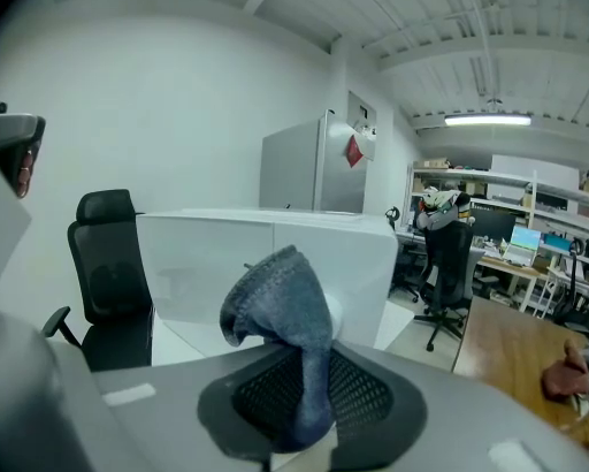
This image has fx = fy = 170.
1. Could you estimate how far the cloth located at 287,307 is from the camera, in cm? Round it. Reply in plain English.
Relative to the camera, the cloth located at 287,307 sits at a depth of 9 centimeters.
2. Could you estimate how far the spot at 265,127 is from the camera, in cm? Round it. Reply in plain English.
Relative to the camera, the spot at 265,127 sits at a depth of 125 centimeters.
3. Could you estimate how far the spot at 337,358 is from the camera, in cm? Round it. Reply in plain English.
Relative to the camera, the spot at 337,358 sits at a depth of 8 centimeters.
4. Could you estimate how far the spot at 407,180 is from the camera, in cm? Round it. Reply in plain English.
Relative to the camera, the spot at 407,180 sits at a depth of 262 centimeters.
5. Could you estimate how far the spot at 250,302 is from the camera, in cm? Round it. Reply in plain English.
Relative to the camera, the spot at 250,302 sits at a depth of 9 centimeters.
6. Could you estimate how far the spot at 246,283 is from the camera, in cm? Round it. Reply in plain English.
Relative to the camera, the spot at 246,283 sits at a depth of 10 centimeters.
